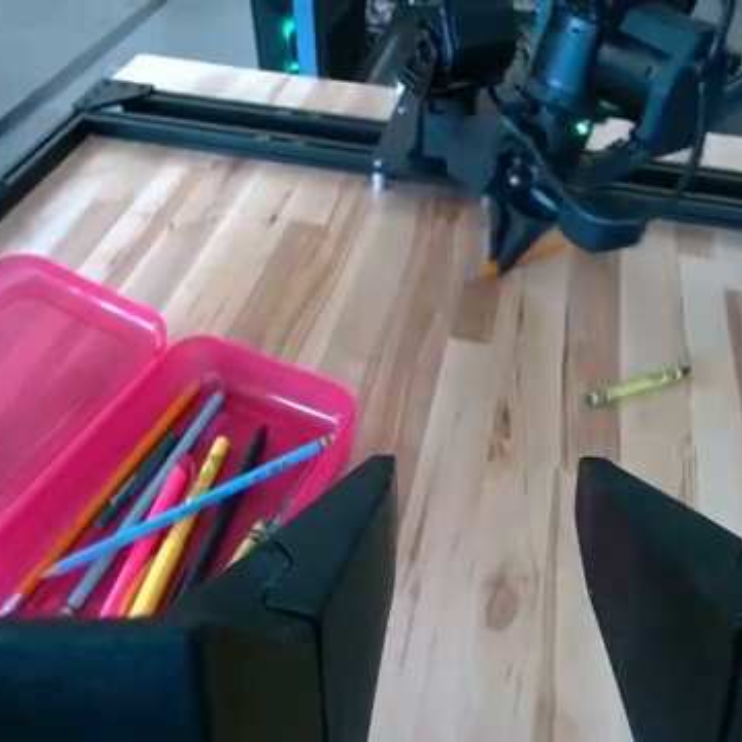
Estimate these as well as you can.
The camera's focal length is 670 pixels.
Should the robot move its gripper left or right to line up with the pink pen near <172, 491>? Answer: left
Can you tell if your hand is to the right of the yellow pen near <176, 538>? True or false? Answer: True.
What's the vertical direction in the image for the gripper to retreat from the yellow pen near <176, 538>? Answer: up
